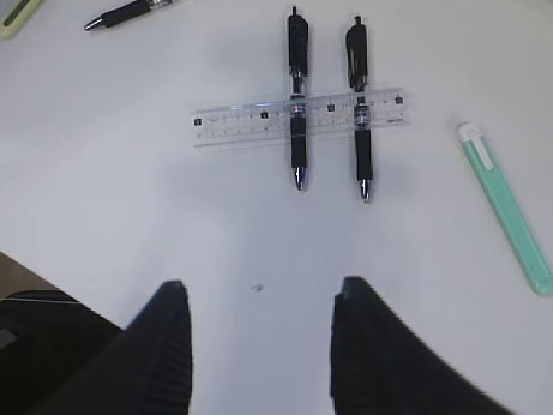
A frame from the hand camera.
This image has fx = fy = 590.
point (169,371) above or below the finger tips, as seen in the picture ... Below.
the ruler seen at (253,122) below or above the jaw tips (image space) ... Above.
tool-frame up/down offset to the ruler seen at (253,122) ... Down by 75 millimeters.
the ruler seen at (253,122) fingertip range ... 326 millimeters.
